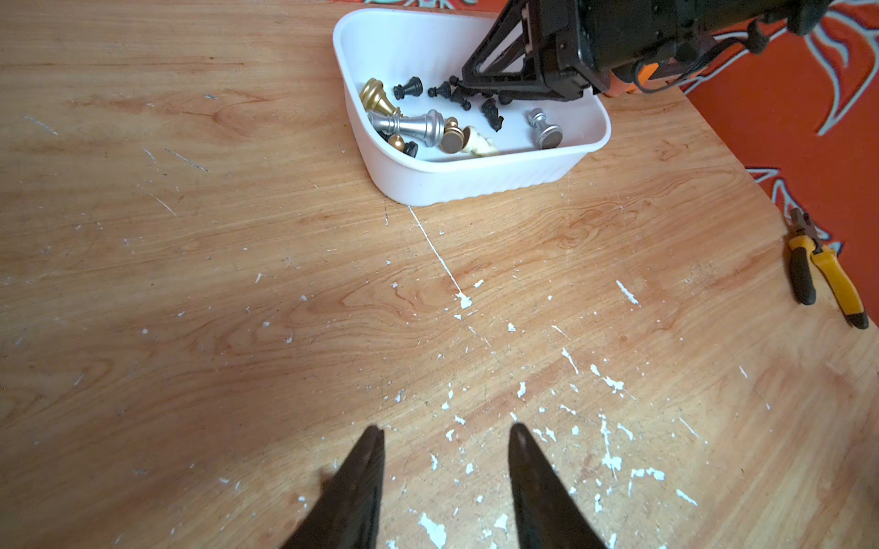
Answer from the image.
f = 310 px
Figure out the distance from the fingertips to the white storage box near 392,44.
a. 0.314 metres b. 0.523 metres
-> a
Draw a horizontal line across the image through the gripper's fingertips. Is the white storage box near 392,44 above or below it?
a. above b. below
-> a
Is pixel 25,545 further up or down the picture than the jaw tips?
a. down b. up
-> a
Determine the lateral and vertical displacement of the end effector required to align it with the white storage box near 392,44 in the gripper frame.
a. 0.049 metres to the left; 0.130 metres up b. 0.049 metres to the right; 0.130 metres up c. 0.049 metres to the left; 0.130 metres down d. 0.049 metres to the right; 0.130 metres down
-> a
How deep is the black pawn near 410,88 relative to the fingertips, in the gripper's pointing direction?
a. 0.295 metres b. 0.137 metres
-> a
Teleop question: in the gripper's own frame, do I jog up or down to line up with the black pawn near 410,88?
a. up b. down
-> a
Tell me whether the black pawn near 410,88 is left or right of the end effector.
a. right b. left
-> b
